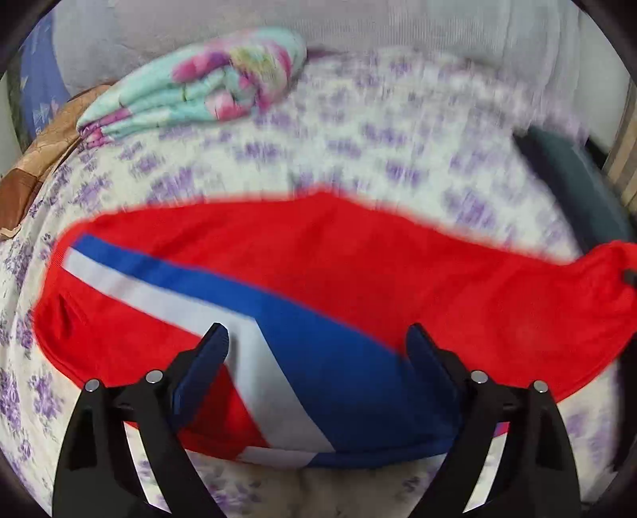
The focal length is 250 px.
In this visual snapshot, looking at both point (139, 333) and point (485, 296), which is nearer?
point (139, 333)

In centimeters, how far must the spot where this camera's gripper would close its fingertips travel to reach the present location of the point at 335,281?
3.6

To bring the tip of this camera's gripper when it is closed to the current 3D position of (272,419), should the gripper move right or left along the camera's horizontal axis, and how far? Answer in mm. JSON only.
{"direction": "left", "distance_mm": 21}

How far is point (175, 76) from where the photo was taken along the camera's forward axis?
0.24 meters

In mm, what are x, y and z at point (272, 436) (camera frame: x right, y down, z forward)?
(-21, 84, 95)

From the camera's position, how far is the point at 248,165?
8.79 inches

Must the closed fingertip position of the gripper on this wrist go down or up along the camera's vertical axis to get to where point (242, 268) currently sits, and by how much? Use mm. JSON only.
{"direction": "up", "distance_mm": 31}

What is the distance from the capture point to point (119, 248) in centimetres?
13.4

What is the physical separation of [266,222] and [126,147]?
0.32 meters

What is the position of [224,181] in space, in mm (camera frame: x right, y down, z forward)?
(-85, -74, 207)

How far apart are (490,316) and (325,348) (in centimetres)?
12.4

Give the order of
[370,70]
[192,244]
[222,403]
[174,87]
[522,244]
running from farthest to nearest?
[370,70] > [174,87] > [522,244] > [192,244] > [222,403]

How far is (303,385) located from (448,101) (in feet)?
2.03

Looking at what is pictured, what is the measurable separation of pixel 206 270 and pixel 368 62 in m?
0.67

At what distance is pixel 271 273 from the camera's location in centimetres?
14.9

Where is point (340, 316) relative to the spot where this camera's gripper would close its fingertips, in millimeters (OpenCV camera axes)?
(14, -4, 9)

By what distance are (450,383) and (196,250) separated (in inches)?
6.21

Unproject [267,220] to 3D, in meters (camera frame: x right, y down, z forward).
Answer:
(-0.036, -0.031, 0.177)

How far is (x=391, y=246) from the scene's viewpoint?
175 millimetres

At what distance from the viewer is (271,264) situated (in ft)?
0.50

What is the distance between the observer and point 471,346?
13.0 cm

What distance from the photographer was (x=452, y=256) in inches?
6.84

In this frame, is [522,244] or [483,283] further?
[522,244]

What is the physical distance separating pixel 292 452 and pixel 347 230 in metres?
0.15

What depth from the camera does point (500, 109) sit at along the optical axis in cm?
41.6

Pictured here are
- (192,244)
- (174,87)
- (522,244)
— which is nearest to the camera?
(192,244)
